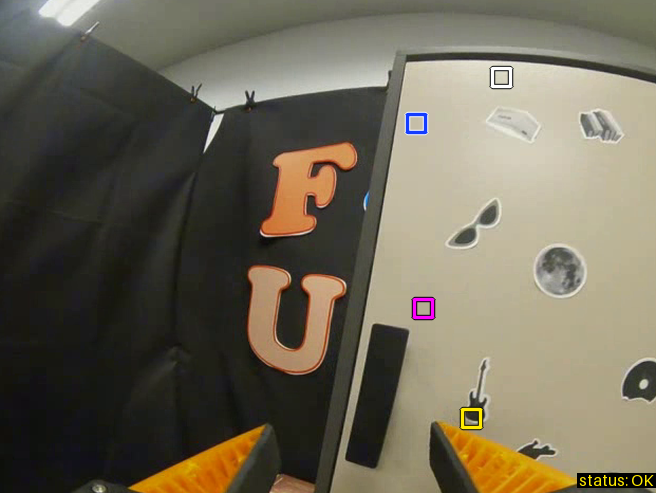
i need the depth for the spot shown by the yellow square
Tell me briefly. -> Around 9.2 in.
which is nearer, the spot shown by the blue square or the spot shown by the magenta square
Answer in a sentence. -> The spot shown by the magenta square is in front.
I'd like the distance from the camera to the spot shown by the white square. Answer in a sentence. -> The depth is 11.8 in.
